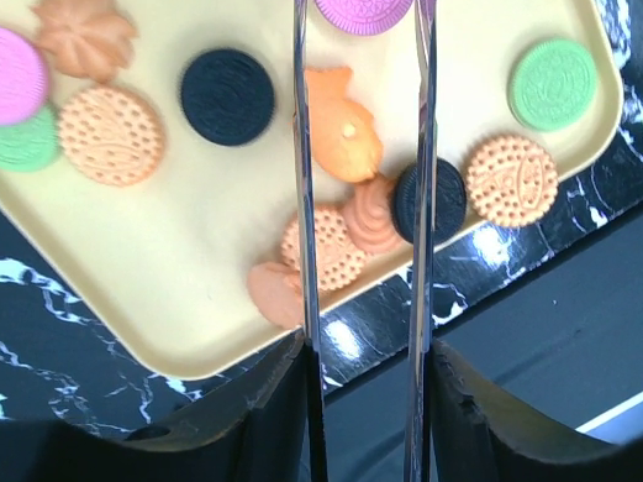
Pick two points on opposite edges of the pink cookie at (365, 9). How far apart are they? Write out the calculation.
Physical span ≈ 3.8 cm
Endpoints: (319, 9), (409, 9)
Span in pixels = 409 − 319 = 90 px
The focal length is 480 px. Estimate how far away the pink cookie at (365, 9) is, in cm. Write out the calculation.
Distance from the camera = focal length × physical span / span in pixels = 480 × 3.8 / 90 = 20.3 cm
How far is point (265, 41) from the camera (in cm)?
23.5
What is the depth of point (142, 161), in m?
0.241
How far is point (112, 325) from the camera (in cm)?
27.3
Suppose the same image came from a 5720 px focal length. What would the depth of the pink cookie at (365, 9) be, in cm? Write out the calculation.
Distance from the camera = focal length × physical span / span in pixels = 5720 × 3.8 / 90 = 241.5 cm
